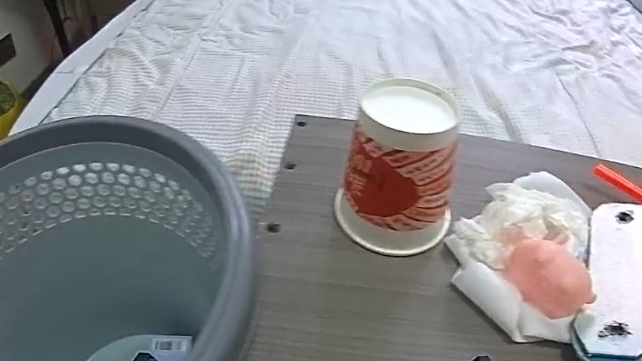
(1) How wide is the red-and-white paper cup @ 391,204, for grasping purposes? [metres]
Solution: 0.058 m
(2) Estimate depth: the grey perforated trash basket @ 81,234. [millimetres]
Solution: 371 mm
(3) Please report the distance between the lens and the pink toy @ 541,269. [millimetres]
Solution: 226 mm
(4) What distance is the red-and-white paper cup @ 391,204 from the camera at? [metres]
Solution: 0.250 m
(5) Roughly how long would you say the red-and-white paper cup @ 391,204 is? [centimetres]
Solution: 10.1 cm
